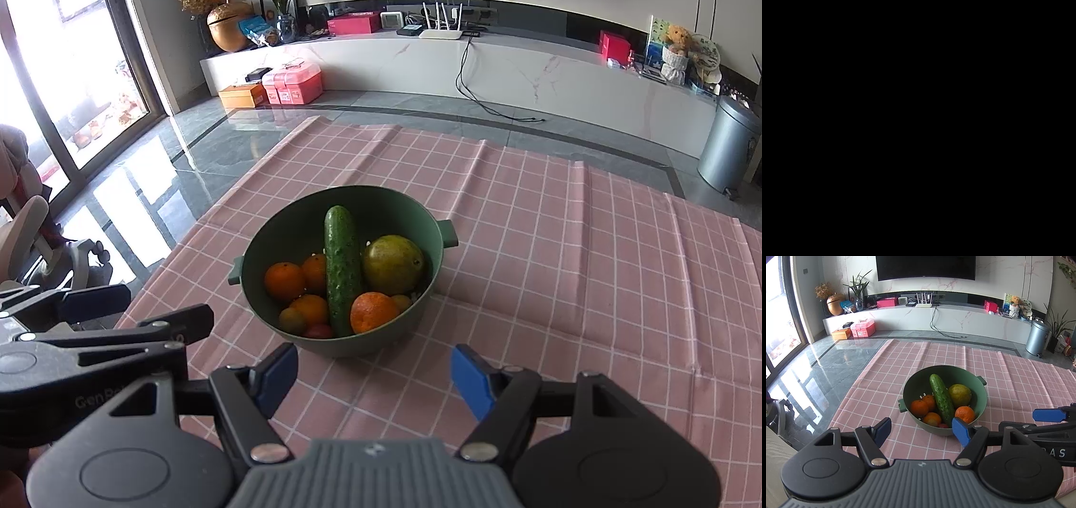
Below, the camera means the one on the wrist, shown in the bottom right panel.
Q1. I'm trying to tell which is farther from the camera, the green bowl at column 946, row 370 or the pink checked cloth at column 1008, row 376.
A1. the pink checked cloth

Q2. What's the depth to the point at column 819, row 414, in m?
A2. approximately 0.900 m

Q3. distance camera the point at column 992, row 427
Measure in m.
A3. approximately 0.340 m

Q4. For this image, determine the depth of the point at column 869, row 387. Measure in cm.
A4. approximately 46.1 cm

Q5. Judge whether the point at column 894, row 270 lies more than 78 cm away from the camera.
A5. yes

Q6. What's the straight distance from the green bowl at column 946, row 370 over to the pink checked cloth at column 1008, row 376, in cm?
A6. approximately 26.9 cm

